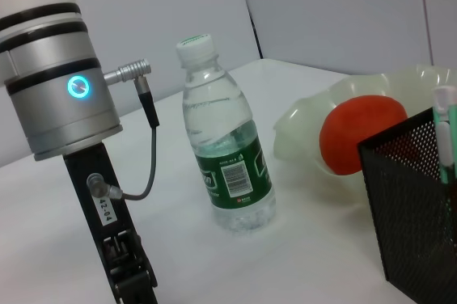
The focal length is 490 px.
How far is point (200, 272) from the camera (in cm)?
41.3
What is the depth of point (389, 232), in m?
0.310
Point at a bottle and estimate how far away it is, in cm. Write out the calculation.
Pixel: (226, 145)
Opposite edges: (191, 38), (254, 228)
Size in the image = √((254 − 191)² + (228 − 38)²) = 200 px
Real size ≈ 17.8 cm
Depth = focal length × real size / size in the image = 490 × 17.8 / 200 = 43.6 cm
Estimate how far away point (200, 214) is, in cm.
49.7
